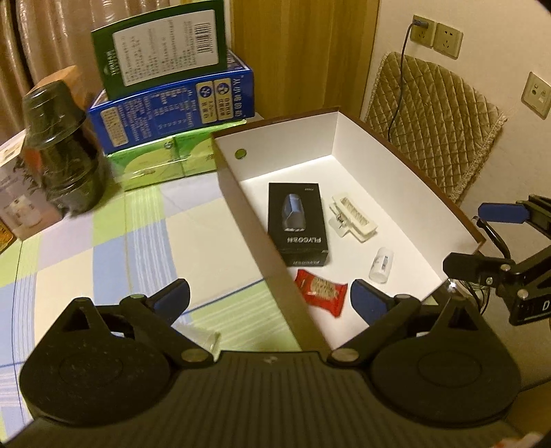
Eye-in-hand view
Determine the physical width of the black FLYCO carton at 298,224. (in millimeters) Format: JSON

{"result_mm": 78}

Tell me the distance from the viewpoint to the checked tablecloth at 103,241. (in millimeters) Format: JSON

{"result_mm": 382}

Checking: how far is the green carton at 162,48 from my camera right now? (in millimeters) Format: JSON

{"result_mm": 296}

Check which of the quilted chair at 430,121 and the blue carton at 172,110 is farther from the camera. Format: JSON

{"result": "quilted chair"}

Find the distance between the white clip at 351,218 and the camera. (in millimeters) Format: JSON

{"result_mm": 381}

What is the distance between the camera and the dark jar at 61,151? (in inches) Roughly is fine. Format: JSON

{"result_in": 13}

